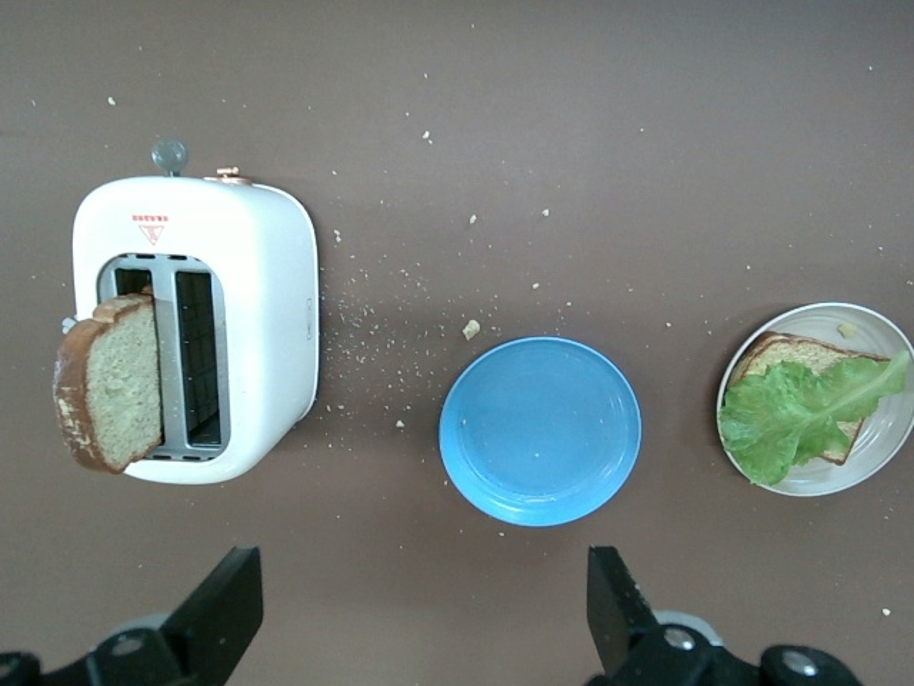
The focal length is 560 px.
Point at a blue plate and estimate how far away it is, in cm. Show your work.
Location: (540, 418)
Edges: (440, 431), (640, 431)
Apparent size = 640 − 440 = 200 px
Physical size ≈ 19.7 cm
Distance = focal length × physical size / apparent size = 560 × 19.7 / 200 = 55.2 cm
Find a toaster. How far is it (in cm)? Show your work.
Location: (223, 249)
Edges: (194, 177), (199, 484)
Apparent size = √((199 − 194)² + (484 − 177)²) = 307 px
Physical size ≈ 21.6 cm
Distance = focal length × physical size / apparent size = 560 × 21.6 / 307 = 39.4 cm
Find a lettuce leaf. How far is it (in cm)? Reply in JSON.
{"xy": [779, 418], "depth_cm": 52.3}
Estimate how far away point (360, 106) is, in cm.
50.0
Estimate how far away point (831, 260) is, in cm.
52.8
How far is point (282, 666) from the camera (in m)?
0.633
